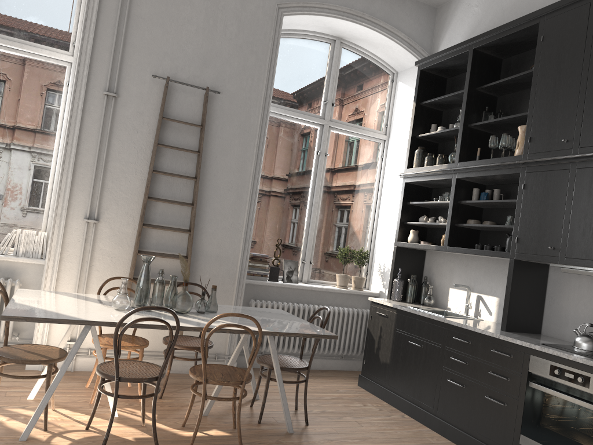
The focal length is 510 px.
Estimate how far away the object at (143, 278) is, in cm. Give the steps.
Edges: (146, 255), (139, 307)
True size ≈ 39.8 cm
Size in the image = √((146 − 139)² + (307 − 255)²) = 52 px
Depth = focal length × true size / size in the image = 510 × 39.8 / 52 = 390.3 cm
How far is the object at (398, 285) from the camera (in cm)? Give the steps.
Edges: (400, 268), (395, 301)
True size ≈ 35.6 cm
Size in the image = √((400 − 395)² + (301 − 268)²) = 33 px
Depth = focal length × true size / size in the image = 510 × 35.6 / 33 = 550.2 cm
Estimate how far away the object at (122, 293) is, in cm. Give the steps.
Edges: (127, 278), (114, 309)
True size ≈ 23.6 cm
Size in the image = √((127 − 114)² + (309 − 278)²) = 34 px
Depth = focal length × true size / size in the image = 510 × 23.6 / 34 = 354.0 cm
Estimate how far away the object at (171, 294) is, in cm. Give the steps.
Edges: (176, 275), (166, 307)
True size ≈ 25.6 cm
Size in the image = √((176 − 166)² + (307 − 275)²) = 34 px
Depth = focal length × true size / size in the image = 510 × 25.6 / 34 = 384.0 cm
